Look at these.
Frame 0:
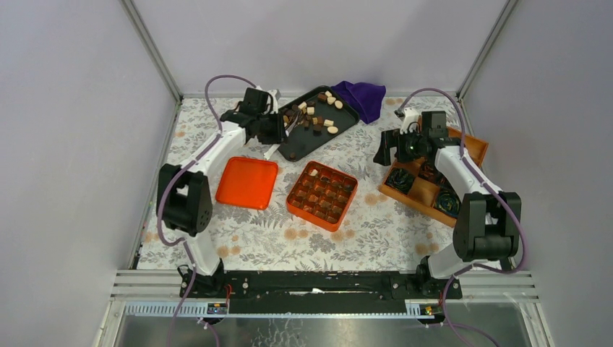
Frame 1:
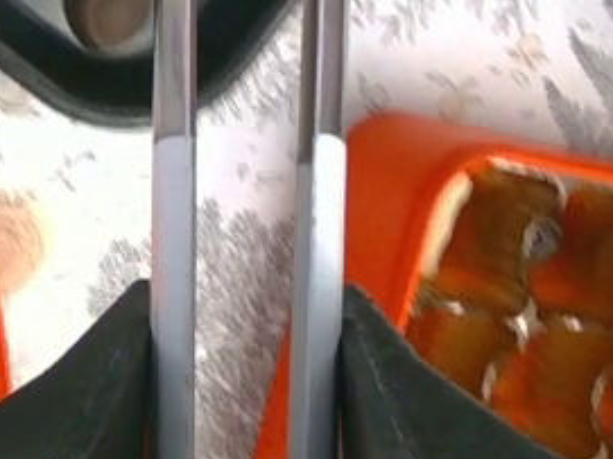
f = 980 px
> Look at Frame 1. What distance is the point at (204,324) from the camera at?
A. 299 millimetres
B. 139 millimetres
A
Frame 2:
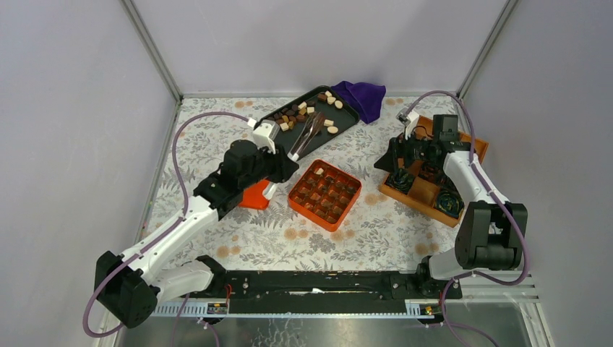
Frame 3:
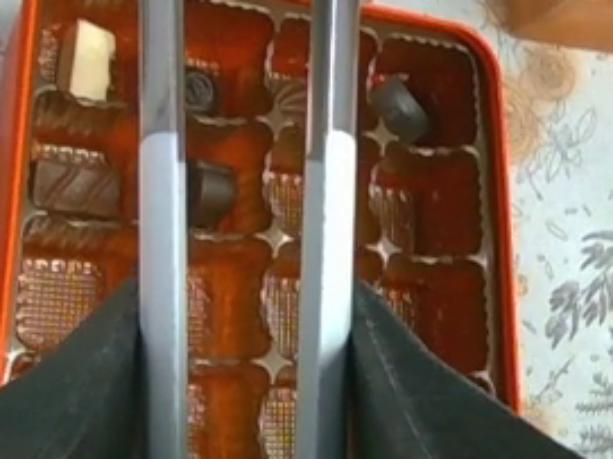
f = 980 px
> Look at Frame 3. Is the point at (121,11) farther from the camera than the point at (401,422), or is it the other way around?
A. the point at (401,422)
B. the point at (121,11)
B
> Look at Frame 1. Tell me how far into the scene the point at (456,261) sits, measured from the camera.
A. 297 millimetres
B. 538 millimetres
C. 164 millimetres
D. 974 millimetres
A
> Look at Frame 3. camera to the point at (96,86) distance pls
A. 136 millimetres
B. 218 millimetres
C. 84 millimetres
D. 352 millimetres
D
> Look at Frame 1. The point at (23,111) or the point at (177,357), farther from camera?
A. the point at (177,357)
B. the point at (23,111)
B
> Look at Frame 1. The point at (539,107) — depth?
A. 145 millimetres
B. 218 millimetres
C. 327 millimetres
C
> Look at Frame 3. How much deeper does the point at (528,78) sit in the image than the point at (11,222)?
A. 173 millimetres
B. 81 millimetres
A
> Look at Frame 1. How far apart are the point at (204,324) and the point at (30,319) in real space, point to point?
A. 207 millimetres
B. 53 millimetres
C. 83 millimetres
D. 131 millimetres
B
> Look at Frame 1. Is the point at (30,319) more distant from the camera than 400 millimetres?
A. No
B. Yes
A
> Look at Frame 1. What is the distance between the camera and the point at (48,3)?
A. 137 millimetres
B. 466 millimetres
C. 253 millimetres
C
